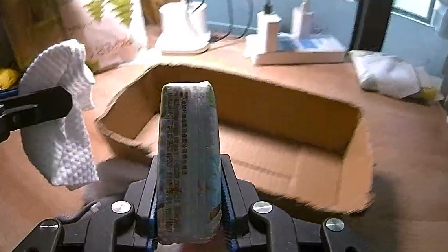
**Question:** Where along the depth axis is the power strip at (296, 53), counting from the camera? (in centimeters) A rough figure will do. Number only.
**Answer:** 40

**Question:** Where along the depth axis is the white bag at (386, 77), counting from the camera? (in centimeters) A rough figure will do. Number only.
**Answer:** 31

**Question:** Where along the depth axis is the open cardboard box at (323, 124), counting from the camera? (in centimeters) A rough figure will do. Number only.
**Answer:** 24

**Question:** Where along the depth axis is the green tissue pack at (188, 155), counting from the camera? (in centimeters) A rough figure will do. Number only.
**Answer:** 9

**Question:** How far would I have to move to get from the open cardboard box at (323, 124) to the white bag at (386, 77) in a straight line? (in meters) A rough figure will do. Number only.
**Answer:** 0.20

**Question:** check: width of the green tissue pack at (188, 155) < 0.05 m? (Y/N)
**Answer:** Y

